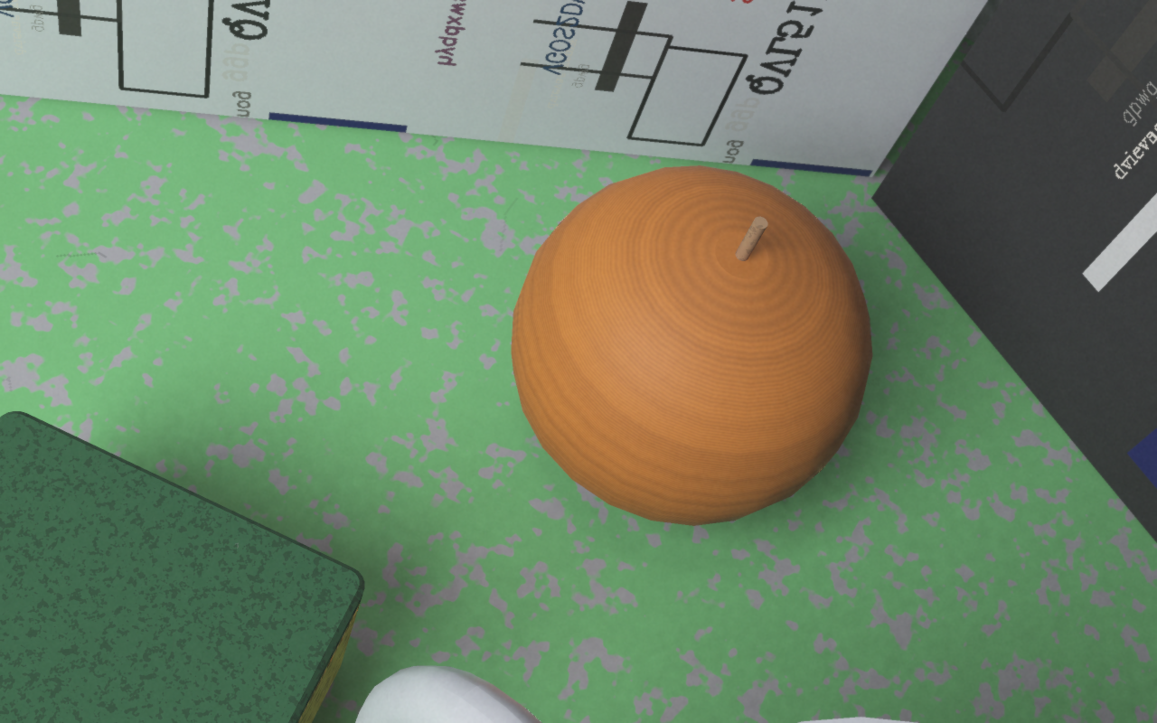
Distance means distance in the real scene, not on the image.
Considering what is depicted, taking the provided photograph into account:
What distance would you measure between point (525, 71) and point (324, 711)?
0.460 feet

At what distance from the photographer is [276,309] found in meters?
0.324

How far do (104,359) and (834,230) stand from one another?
0.167 m

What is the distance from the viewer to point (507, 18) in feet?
1.057

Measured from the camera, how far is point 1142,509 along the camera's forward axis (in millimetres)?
344

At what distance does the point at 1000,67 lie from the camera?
1.066 ft

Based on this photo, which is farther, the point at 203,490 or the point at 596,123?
the point at 596,123

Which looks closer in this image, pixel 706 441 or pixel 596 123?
pixel 706 441

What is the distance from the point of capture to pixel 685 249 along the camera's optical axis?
277 mm

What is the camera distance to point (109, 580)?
0.247 meters

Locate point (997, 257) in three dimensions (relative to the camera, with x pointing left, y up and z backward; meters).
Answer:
(-0.093, 0.023, -0.348)

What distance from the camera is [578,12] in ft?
1.056

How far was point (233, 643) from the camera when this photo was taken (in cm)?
24.7

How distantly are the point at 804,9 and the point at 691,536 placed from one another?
0.111 metres

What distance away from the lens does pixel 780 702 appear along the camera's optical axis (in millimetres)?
306

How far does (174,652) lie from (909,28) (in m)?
0.197

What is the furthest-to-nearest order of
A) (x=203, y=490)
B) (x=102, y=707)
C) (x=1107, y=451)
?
(x=1107, y=451) > (x=203, y=490) > (x=102, y=707)

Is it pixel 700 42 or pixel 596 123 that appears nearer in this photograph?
pixel 700 42

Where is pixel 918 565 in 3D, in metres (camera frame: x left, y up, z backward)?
(-0.071, -0.043, -0.329)

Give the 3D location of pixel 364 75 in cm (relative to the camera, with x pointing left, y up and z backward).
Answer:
(4.5, 6.1, -33.5)

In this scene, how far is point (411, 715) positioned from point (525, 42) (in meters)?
0.171

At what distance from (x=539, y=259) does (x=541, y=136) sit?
0.069 meters

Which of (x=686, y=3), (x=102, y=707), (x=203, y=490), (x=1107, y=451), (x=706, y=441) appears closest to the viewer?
(x=102, y=707)
